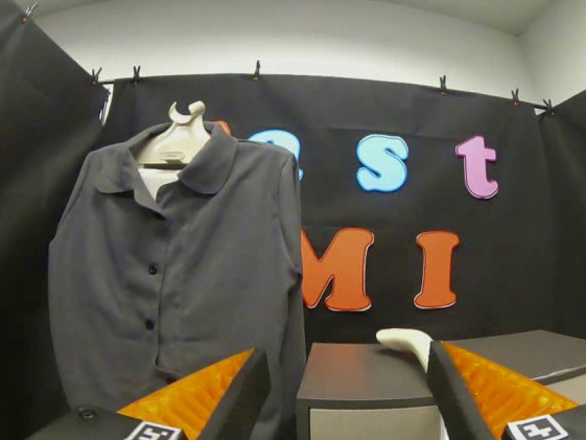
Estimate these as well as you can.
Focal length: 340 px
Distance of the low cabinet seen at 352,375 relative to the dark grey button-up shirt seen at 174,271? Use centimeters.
Around 32.7 centimeters
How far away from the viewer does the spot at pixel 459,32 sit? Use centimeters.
Around 218.4 centimeters
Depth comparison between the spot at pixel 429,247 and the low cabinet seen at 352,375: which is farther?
The spot at pixel 429,247
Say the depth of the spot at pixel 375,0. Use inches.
Around 90.3 inches
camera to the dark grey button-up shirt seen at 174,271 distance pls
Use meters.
Around 0.493 meters
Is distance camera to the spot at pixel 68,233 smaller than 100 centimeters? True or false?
True
